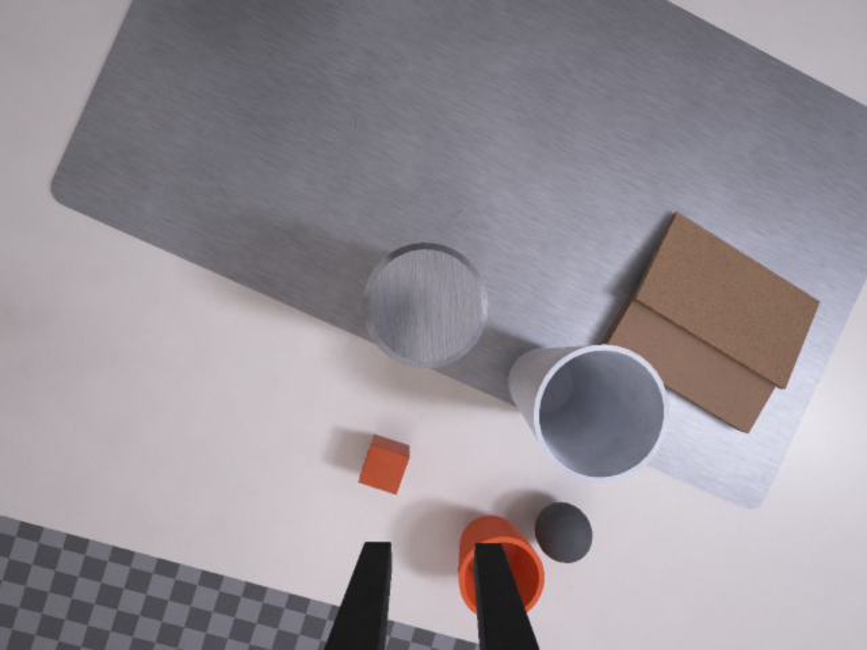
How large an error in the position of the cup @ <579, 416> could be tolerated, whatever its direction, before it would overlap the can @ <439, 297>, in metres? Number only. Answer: 0.043
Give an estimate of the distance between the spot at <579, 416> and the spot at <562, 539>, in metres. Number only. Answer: 0.089
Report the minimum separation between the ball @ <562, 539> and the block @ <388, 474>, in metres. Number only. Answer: 0.110
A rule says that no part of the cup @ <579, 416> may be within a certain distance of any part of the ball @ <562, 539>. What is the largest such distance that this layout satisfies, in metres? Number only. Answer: 0.062
